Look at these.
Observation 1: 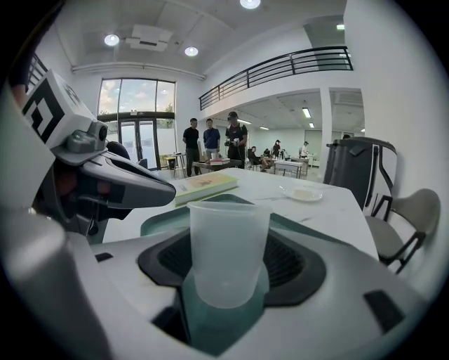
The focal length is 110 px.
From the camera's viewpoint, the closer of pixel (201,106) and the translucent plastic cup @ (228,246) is the translucent plastic cup @ (228,246).
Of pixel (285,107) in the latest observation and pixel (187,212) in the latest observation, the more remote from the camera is pixel (285,107) in the latest observation.
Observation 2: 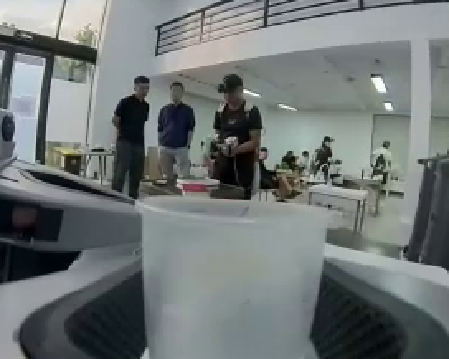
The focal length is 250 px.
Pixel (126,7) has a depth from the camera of 4.60 m.
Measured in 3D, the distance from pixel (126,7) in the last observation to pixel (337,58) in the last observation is 4.70 m.
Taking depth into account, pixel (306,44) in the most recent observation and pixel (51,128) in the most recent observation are 4.92 m apart.
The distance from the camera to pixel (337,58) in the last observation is 3.36 m.
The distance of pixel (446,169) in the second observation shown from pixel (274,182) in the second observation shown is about 4.23 m.
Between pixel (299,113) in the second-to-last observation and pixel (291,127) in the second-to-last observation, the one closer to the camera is pixel (299,113) in the second-to-last observation.
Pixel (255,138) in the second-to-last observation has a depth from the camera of 6.16 m.
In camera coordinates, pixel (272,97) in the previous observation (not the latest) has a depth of 2.45 m.
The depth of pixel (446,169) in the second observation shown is 1.05 m.
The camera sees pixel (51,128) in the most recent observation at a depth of 4.38 m.
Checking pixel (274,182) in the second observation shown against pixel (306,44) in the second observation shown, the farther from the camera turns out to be pixel (274,182) in the second observation shown.
